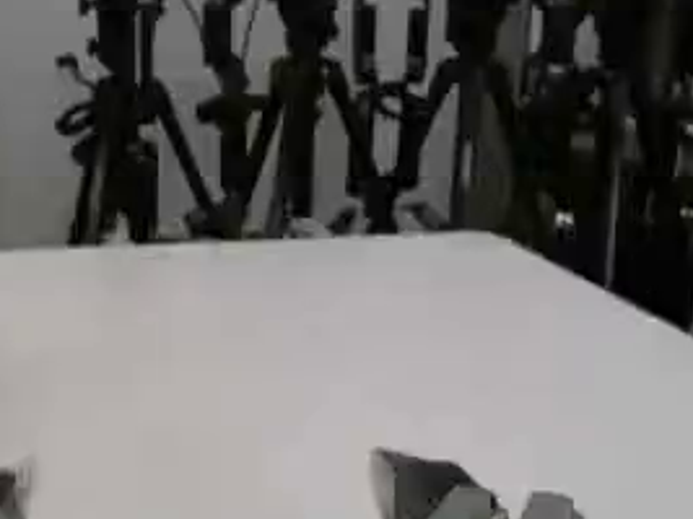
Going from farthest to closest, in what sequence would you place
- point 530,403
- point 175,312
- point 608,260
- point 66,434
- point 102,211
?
point 608,260, point 102,211, point 175,312, point 530,403, point 66,434

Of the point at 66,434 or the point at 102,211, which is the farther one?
the point at 102,211

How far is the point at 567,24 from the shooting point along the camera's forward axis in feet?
4.272

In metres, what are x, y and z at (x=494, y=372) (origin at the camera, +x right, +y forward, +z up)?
(0.076, 0.475, -0.060)

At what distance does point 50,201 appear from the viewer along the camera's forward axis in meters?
1.533

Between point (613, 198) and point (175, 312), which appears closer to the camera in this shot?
point (175, 312)

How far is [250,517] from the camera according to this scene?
1.055 feet

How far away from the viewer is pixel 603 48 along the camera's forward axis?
1486mm

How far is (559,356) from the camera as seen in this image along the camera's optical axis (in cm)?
50.2

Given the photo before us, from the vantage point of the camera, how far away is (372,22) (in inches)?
55.23

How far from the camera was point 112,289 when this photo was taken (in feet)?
1.874

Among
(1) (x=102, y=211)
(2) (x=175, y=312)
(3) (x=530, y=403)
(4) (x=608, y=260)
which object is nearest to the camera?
(3) (x=530, y=403)

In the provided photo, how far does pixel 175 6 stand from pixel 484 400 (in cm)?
131.2

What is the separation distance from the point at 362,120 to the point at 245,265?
77.6cm

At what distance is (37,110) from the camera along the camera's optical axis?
1496 mm

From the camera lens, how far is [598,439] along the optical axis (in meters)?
0.406

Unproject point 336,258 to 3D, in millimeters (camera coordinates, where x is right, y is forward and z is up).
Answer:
(-11, 668, 1)

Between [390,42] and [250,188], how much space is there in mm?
583

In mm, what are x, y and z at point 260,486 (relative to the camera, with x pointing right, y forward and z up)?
(-35, 343, -91)

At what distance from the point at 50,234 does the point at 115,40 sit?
1.745 feet

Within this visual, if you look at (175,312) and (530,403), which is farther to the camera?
(175,312)

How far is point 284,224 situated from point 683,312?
716 millimetres

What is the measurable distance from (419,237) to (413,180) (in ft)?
2.486
